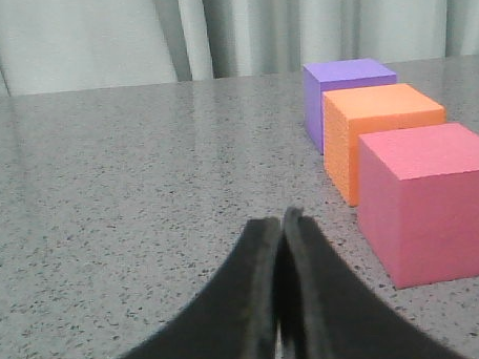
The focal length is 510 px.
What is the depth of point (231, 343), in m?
0.07
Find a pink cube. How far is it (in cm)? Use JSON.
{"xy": [440, 189], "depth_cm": 23.5}
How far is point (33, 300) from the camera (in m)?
0.26
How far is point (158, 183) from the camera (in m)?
0.37
